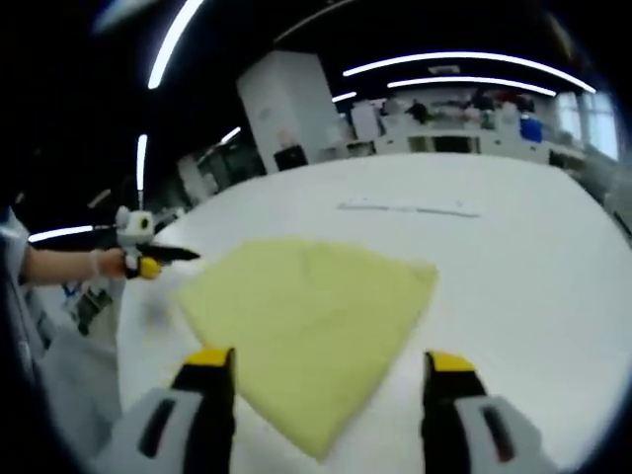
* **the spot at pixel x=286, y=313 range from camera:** 218 mm
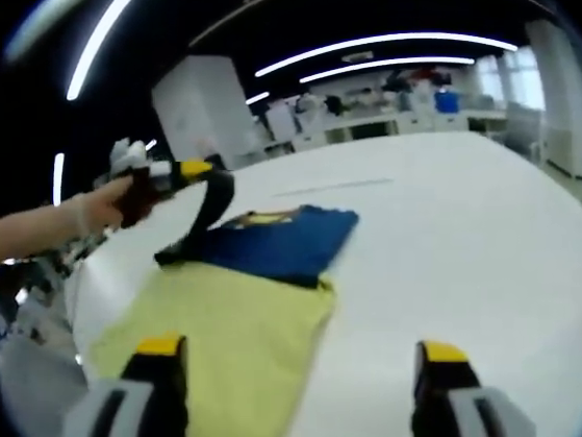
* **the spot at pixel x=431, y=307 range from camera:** 151 mm
